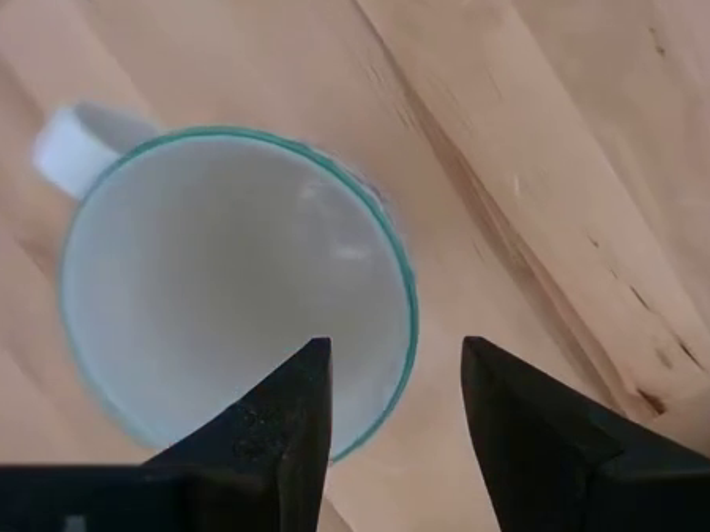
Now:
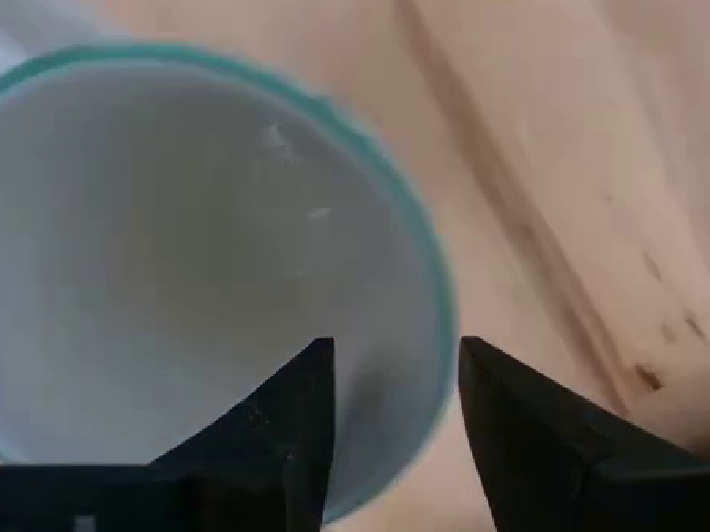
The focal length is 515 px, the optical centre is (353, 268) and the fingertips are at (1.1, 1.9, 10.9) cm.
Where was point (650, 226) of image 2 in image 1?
[633, 262]
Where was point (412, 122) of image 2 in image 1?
[423, 184]
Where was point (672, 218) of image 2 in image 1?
[652, 255]
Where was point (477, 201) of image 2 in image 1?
[482, 246]
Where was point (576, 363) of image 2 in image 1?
[583, 385]
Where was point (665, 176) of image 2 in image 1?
[641, 219]
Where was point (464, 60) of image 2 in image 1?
[461, 135]
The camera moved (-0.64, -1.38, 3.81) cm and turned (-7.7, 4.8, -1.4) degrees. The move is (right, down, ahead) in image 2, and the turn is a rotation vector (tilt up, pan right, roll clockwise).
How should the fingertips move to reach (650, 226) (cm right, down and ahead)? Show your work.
In image 1: (633, 262)
Lens distortion: small
Without the rotation = (633, 262) rotated by (7.7, -4.8, 1.4) degrees = (583, 200)
Parallax in x = 583 − 650 = -67 px
Pixels from centre = 583 − 353 = 230 px
Depth = (focal length × move right − pixels from centre × move ahead) / parallax = (515 × (-0.64) − 230 × 3.81) / (-67) = (-329.6 − 876.3) / (-67) = -1205.9 / (-67) = 18.0 cm
Right of the camera = (x − centre x) × depth / focal length = (650 − 353) × 18.0 / 515 = 10.4 cm
Down from the camera = (y − centre y) × depth / focal length = (226 − 268) × 18.0 / 515 = -1.5 cm
From the fingertips = (right, down, depth) − fingertips = (10.4, -1.5, 18.0) − (1.1, 1.9, 10.9) = (9.3, -3.4, 7.1) cm
Between the fingers? no
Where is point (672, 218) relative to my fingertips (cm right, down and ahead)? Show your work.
In image 1: (652, 255)
Lens distortion: small
Without the rotation = (652, 255) rotated by (7.7, -4.8, 1.4) degrees = (601, 194)
Parallax in x = 601 − 672 = -71 px
Pixels from centre = 601 − 353 = 248 px
Depth = (focal length × move right − pixels from centre × move ahead) / parallax = (515 × (-0.64) − 248 × 3.81) / (-71) = (-329.6 − 944.88) / (-71) = -1274.48 / (-71) = 18.0 cm
Right of the camera ≈ 11.3 cm
Down from the camera ≈ -1.8 cm
From the fingertips = (right, down, depth) − fingertips = (11.3, -1.8, 18.0) − (1.1, 1.9, 10.9) = (10.2, -3.7, 7.1) cm
Between the fingers? no
